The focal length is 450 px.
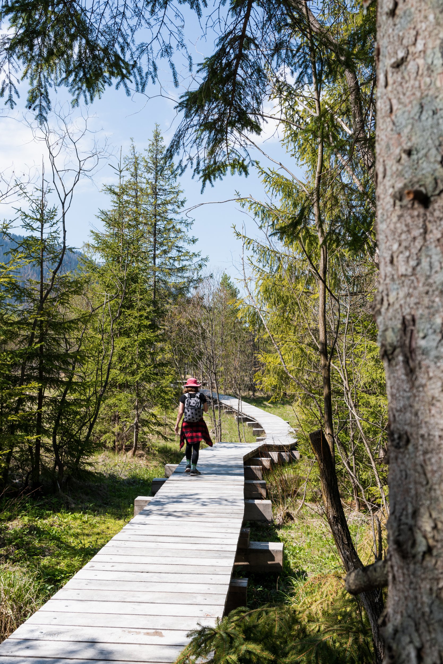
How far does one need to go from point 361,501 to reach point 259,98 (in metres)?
6.02

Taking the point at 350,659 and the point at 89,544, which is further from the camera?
the point at 89,544

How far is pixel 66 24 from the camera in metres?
4.05

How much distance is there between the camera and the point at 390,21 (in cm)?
134

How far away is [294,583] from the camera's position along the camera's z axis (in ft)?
16.6

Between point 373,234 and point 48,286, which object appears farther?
point 48,286

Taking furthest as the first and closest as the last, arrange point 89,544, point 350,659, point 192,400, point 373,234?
point 192,400, point 89,544, point 373,234, point 350,659

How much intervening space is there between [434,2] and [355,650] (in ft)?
9.53

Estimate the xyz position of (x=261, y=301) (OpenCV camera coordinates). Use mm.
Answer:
(901, -685, 10039)

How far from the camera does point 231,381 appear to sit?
1817cm

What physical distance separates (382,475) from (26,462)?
5.37 m

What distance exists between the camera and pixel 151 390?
451 inches

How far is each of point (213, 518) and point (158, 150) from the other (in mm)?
19566

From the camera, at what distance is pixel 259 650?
237 cm

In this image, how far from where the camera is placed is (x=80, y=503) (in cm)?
739

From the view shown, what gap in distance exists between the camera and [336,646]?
2453 millimetres

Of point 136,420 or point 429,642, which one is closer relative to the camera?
point 429,642

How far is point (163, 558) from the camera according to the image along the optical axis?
155 inches

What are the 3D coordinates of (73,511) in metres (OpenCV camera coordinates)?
(-2.30, 2.78, 6.99)

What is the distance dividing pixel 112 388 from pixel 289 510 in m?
5.62

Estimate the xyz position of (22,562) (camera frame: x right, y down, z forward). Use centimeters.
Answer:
(-216, 251, 489)

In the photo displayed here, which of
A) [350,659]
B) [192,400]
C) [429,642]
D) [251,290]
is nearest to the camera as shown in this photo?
[429,642]

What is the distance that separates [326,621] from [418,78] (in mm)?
2822
